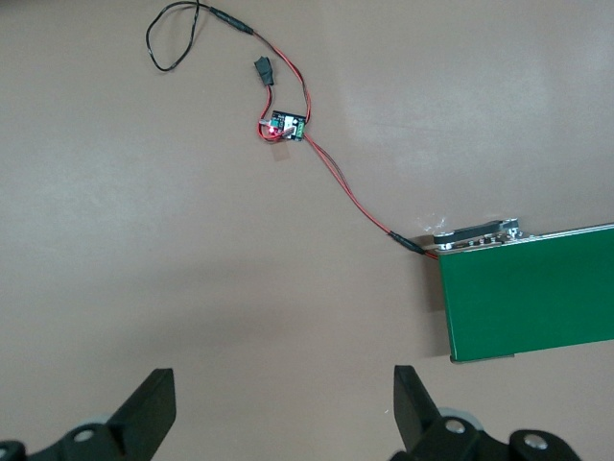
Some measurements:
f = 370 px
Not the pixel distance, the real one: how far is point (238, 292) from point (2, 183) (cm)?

around 40.3 cm

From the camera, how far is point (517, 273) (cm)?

around 48.1 cm

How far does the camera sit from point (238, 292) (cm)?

around 57.4 cm

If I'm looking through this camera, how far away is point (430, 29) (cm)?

around 51.4 cm

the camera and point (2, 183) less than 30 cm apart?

no

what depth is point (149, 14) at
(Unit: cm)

around 53.0 cm

